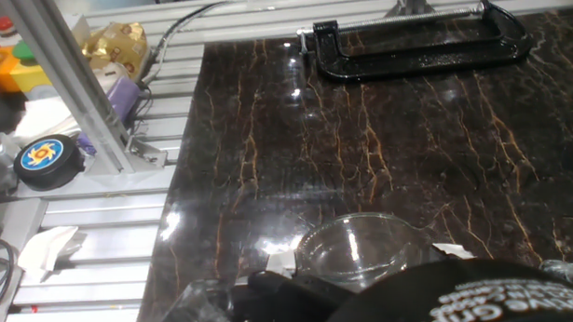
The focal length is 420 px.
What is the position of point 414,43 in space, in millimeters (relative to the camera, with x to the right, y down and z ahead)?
(189, -175, 627)

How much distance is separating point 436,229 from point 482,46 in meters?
0.304

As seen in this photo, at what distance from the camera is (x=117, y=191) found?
500mm

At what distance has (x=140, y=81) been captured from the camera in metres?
0.634

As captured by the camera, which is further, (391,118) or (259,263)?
(391,118)

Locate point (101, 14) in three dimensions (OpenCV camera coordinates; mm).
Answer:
(-359, -284, 822)

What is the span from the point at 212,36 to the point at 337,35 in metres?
0.220

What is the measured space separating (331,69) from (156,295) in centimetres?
36.5

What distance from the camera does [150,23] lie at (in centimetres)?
77.8

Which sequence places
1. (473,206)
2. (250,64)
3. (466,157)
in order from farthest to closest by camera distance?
(250,64) → (466,157) → (473,206)

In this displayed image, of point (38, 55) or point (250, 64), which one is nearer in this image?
point (38, 55)

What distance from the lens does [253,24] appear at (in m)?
0.731

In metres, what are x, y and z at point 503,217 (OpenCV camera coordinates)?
(0.210, 0.055, 0.410)

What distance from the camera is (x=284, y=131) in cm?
53.0

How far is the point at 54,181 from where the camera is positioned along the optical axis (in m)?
0.508

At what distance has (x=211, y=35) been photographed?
721 mm

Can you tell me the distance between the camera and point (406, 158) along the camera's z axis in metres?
0.475

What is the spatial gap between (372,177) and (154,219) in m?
0.243

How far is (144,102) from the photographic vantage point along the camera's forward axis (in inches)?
23.99

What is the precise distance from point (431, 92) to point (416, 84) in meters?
0.026

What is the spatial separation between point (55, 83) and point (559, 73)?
23.27 inches

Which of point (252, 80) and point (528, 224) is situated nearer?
point (528, 224)

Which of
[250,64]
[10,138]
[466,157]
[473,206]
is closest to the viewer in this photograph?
[473,206]
